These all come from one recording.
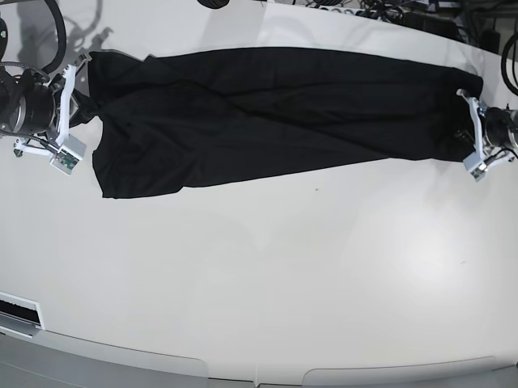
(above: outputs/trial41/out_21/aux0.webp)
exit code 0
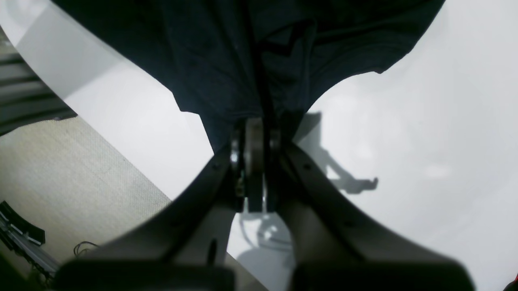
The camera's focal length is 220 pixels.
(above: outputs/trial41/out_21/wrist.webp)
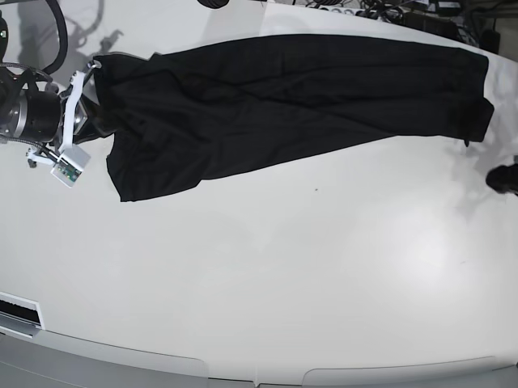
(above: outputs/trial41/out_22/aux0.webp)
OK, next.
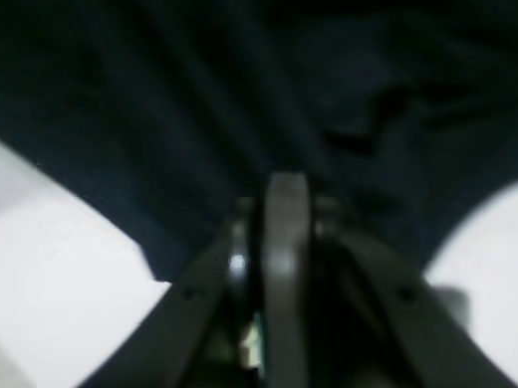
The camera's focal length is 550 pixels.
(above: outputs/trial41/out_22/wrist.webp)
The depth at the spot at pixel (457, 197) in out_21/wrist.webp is 24 centimetres.
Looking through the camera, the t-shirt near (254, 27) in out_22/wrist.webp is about 24 centimetres away.
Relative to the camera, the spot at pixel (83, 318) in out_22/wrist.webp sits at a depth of 28 centimetres.
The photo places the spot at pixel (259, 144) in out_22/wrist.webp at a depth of 24 centimetres.
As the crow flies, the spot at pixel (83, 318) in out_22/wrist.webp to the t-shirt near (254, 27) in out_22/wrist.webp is 16 centimetres.
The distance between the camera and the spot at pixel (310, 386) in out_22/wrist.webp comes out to 10 centimetres.
